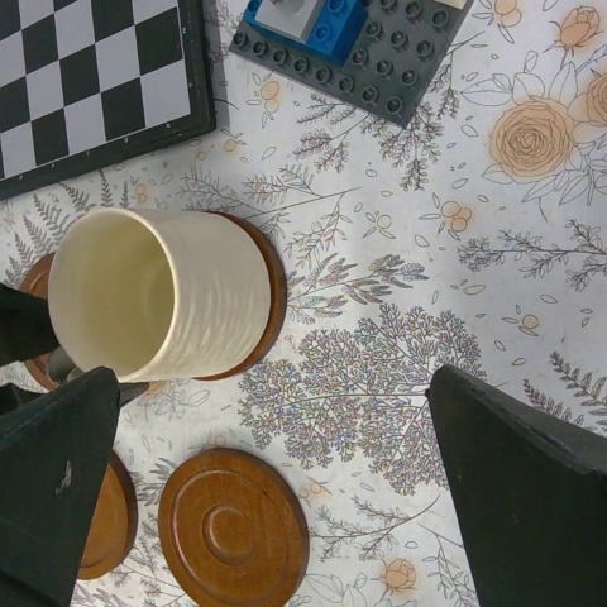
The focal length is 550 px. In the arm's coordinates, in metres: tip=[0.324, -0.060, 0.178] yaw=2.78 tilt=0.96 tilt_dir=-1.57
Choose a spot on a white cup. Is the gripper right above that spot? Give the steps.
White cup: at (151, 306)
Spot straight below the gripper: (419, 342)
Error right in the picture ≈ -0.167 m
Error up in the picture ≈ 0.021 m
Picture right, in the arm's axes = (cos(yaw), sin(yaw)) = (cos(2.78), sin(2.78)) = (-0.935, 0.354)
Picture up, in the arm's axes = (-sin(yaw), cos(yaw)) = (-0.354, -0.935)
Move = error right · picture right + error up · picture up = -0.167 · (-0.935, 0.354) + 0.021 · (-0.354, -0.935) = (0.149, -0.079) m
New position = tip + move = (0.324, -0.060) + (0.149, -0.079) = (0.473, -0.139) m
Length of the move = √(0.149² + (-0.079)²) = 0.169 m
Lined up (within 0.02 m)? 0.169 ≥ 0.02, so no
